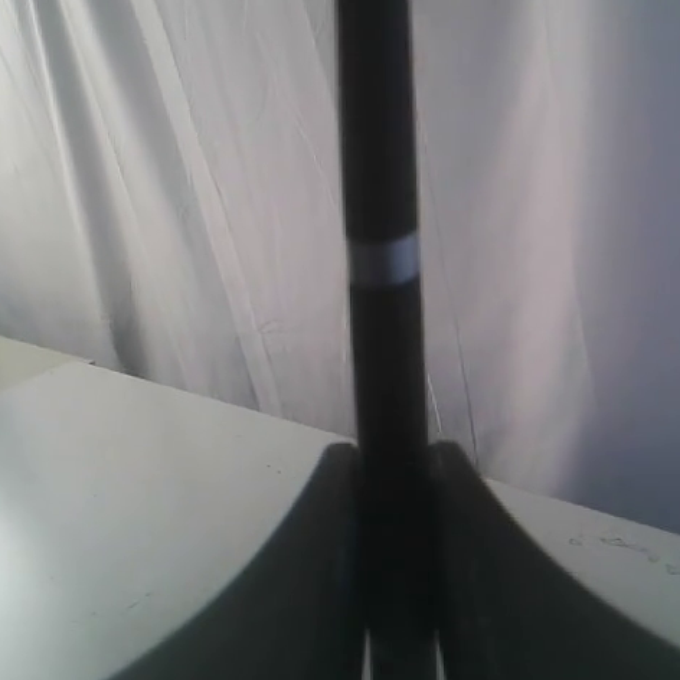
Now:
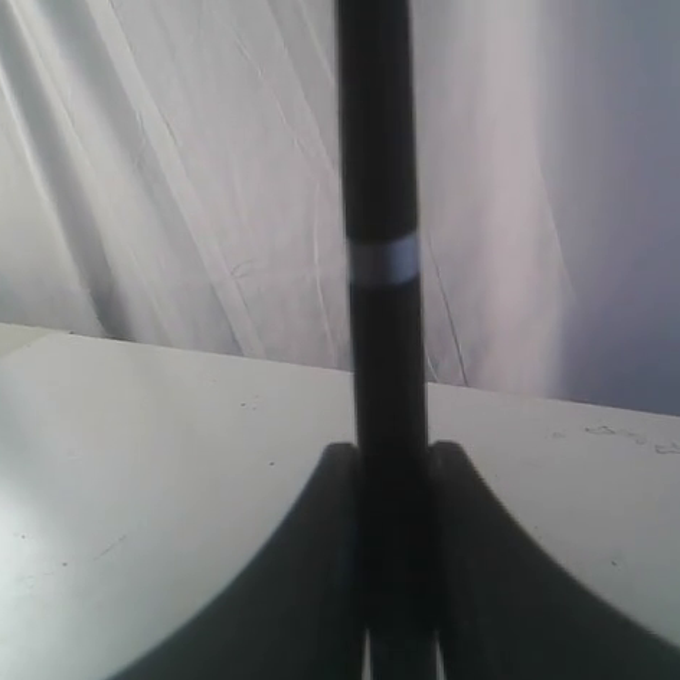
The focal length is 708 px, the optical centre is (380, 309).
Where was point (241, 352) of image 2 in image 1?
[257, 406]
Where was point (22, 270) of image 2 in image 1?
[43, 290]
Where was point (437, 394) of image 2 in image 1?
hidden
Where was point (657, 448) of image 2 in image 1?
[667, 571]
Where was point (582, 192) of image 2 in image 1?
[613, 314]
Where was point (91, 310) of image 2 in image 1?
[109, 342]
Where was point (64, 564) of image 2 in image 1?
[88, 613]
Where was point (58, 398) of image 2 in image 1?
[78, 433]
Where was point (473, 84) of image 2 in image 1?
[519, 201]
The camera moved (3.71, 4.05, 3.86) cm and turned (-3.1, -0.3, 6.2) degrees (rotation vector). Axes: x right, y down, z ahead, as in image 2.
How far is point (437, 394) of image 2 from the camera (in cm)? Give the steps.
Match in image 1: hidden, so can't triangulate
Depth by eye ≈ 60.7 cm
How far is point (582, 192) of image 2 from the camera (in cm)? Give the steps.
Match in image 1: (613, 314)
Lens distortion: small
Corrected for the turn = (613, 314) rotated by (3.1, 0.3, -6.2) degrees = (615, 250)
Shift in y = 250 - 192 = 58 px
Pixels from centre = 250 - 309 = -59 px
Depth = (focal length · move down - pixels from centre · move ahead) / shift = (708 · 4.05 - (-59) · 3.86) / 58 = (2867.4 - (-227.74)) / 58 = 3095.14 / 58 = 53.4 cm
